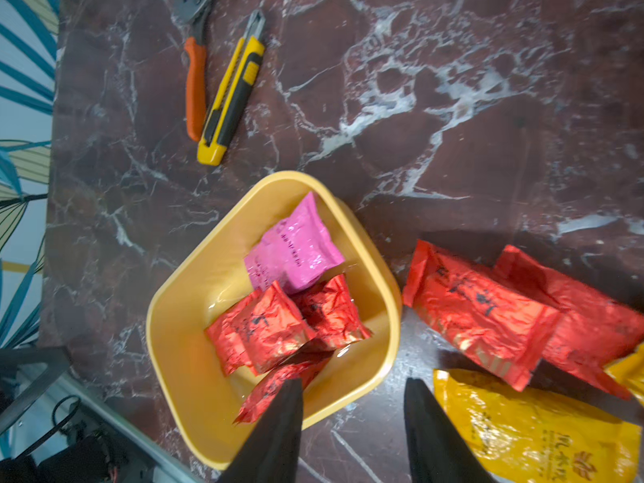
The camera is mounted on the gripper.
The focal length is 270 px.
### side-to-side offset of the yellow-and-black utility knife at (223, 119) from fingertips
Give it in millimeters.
left 140

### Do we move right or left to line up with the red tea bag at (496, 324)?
right

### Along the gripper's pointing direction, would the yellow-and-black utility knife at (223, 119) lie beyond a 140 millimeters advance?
yes

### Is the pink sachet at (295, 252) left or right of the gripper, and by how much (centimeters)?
left 4.5

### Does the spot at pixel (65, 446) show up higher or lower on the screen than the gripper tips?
lower

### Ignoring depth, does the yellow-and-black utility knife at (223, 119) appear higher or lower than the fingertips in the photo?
higher

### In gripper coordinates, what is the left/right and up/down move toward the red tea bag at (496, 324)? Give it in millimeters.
right 94, down 38

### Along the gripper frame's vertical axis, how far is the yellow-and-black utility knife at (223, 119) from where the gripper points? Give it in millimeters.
up 63

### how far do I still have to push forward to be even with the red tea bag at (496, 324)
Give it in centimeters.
7.3

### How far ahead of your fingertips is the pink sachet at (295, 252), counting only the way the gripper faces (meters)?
0.120

